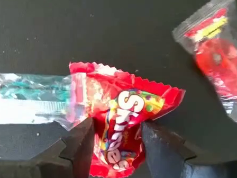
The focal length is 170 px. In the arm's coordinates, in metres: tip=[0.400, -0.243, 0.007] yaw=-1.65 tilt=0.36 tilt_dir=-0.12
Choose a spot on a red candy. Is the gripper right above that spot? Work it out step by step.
Red candy: at (121, 127)
Spot straight below the gripper: (119, 126)
Offset right in the picture ≈ 0.000 m
Offset up in the picture ≈ 0.002 m
Picture right, in the arm's axes = (cos(yaw), sin(yaw)) = (cos(-1.65), sin(-1.65)) = (-0.079, -0.997)
Picture up, in the arm's axes = (-sin(yaw), cos(yaw)) = (0.997, -0.079)
Move = offset right × picture right + offset up × picture up = 0.000 × (-0.079, -0.997) + 0.002 × (0.997, -0.079) = (0.002, 0.000) m
Target = tip + move = (0.400, -0.243) + (0.002, 0.000) = (0.402, -0.243) m
Length of the move = √(0.002² + 0.000²) = 0.002 m
Lined up (within 0.02 m)? 0.002 < 0.02, so yes
